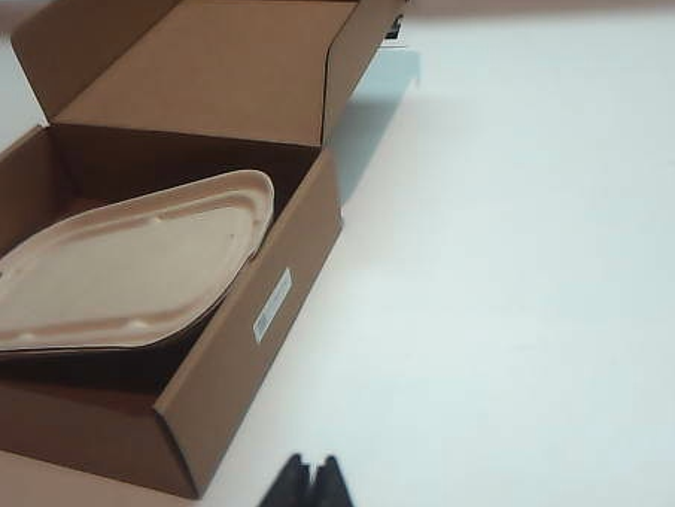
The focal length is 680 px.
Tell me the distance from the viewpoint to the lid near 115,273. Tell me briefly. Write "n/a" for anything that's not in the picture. From the viewpoint of this photo, the lid near 115,273 is 37.7cm away.
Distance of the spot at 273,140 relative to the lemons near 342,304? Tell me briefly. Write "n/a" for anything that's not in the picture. n/a
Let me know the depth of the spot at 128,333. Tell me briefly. Measured from the camera, the spot at 128,333 is 32.6cm away.
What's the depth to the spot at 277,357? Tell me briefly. The estimated depth of the spot at 277,357 from the camera is 35.8cm.
